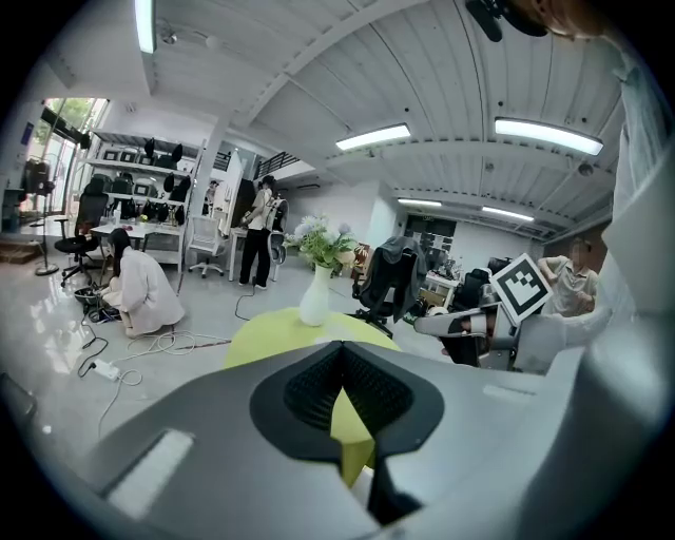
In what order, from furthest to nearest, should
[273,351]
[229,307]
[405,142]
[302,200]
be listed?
[302,200] > [405,142] > [229,307] > [273,351]

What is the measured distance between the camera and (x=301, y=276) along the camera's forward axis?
129.50 inches

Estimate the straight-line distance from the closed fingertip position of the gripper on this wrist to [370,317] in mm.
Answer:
1802

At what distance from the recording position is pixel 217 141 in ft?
6.200

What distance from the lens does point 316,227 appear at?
1.315 feet

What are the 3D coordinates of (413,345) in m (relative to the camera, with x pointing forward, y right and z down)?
(1.649, 0.873, 0.914)

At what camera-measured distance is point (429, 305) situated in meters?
2.208

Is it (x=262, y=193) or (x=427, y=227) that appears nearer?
(x=262, y=193)

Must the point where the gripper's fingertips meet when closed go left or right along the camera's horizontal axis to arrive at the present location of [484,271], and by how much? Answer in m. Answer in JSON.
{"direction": "right", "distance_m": 2.553}

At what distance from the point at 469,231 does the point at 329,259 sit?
543.8 cm

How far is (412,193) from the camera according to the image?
3.998 m

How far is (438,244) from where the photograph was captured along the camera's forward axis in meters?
4.482

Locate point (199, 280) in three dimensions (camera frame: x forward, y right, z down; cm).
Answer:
(178.9, -192.3, 17.8)

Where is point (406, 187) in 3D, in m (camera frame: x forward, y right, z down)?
(3.920, 1.855, -2.204)

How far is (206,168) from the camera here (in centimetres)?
193.1

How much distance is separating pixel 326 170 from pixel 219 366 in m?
4.253

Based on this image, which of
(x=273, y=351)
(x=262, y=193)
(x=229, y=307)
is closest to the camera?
(x=273, y=351)

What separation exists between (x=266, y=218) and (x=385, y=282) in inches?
65.55

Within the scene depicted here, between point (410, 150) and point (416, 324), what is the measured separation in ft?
9.886

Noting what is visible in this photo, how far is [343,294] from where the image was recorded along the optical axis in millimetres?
2836

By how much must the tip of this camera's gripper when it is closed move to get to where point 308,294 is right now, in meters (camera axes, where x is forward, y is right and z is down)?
(0.382, -0.104, 0.034)

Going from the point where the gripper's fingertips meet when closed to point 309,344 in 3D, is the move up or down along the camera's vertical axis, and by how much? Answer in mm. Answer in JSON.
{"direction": "down", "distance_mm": 158}

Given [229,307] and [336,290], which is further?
[336,290]

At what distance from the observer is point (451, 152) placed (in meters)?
1.769

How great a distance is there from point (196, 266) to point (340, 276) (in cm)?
303.6

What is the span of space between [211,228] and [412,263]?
256.9 centimetres

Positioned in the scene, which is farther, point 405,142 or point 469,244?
point 469,244
